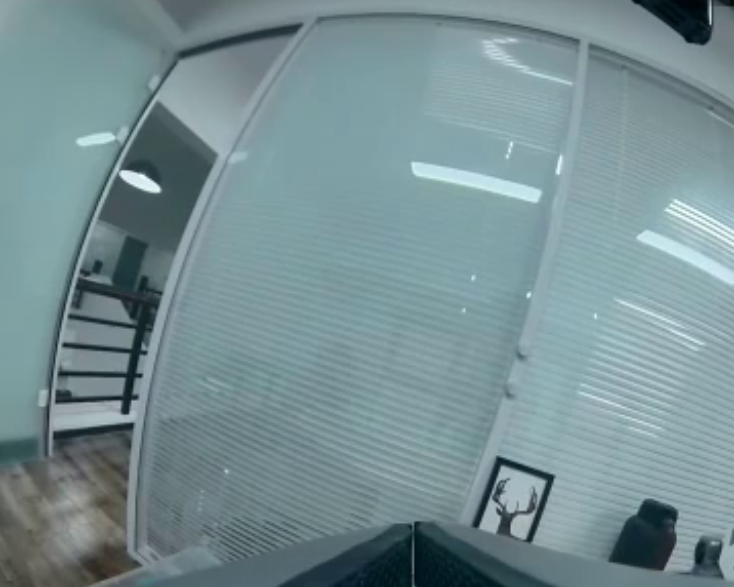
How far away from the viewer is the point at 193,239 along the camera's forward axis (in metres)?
1.083

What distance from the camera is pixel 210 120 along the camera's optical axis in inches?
84.11

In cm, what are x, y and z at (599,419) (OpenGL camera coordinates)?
(57.0, -28.9, -58.2)

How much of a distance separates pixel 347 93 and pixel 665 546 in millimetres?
1605

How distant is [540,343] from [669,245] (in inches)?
19.52

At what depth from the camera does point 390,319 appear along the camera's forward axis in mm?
804

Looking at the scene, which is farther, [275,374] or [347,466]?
[275,374]

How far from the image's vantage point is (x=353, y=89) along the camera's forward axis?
3.450 ft

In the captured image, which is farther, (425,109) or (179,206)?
(179,206)

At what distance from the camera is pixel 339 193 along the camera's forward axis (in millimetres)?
947

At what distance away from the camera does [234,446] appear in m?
0.854

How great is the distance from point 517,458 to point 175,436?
1096 millimetres

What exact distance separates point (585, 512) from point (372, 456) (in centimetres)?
58.5

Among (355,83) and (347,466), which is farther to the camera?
(355,83)

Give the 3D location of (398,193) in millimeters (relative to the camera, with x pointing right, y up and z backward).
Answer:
(85, 285, -890)

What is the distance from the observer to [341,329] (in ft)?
2.748

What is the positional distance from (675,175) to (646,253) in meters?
0.322

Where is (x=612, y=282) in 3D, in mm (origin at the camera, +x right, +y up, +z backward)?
(624, 58, -662)

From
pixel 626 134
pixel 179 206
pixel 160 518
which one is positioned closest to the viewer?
pixel 626 134

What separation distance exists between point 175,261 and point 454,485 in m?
1.162

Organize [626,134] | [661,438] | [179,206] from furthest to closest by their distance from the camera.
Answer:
[179,206] → [626,134] → [661,438]

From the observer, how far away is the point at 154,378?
100.2 cm

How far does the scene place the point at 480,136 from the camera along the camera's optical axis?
0.870 m
